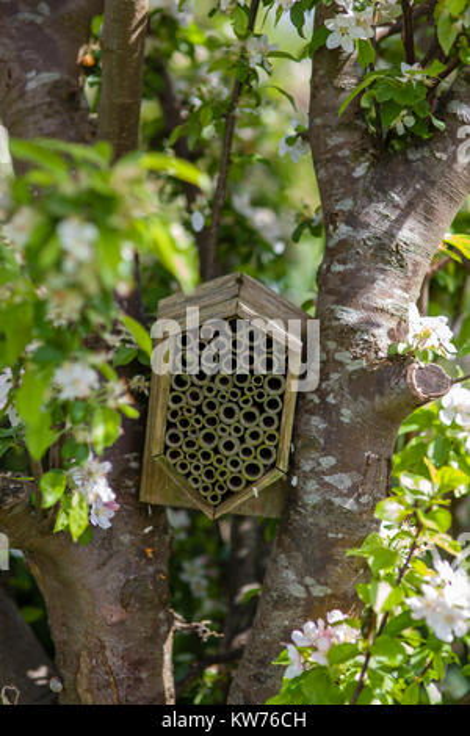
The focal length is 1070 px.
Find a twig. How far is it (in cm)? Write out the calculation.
Pixel: (384, 619)
Edge pixels: (351, 703), (420, 523)
Size in pixels = √((420 − 351)² + (703 − 523)²) = 193 px
Actual size ≈ 15.0 cm
Depth = focal length × actual size / size in pixels = 1070 × 15.0 / 193 = 83.2 cm
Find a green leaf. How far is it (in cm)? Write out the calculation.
Pixel: (79, 515)
Edge pixels: (75, 541), (80, 494)
Size in pixels = √((80 − 75)² + (541 − 494)²) = 47 px
Actual size ≈ 3.8 cm
Depth = focal length × actual size / size in pixels = 1070 × 3.8 / 47 = 86.5 cm
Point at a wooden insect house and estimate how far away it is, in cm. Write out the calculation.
Pixel: (223, 400)
Edge pixels: (210, 515), (238, 274)
Size in pixels = √((238 − 210)² + (515 − 274)²) = 243 px
Actual size ≈ 23.3 cm
Depth = focal length × actual size / size in pixels = 1070 × 23.3 / 243 = 102.6 cm
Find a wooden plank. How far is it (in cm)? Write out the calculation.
Pixel: (201, 296)
Edge pixels: (157, 312), (238, 282)
Size in pixels = √((238 − 157)² + (312 − 282)²) = 86 px
Actual size ≈ 8.3 cm
Depth = focal length × actual size / size in pixels = 1070 × 8.3 / 86 = 103.3 cm
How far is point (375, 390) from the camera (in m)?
1.017
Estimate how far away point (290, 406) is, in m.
1.031
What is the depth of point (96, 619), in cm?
107.7
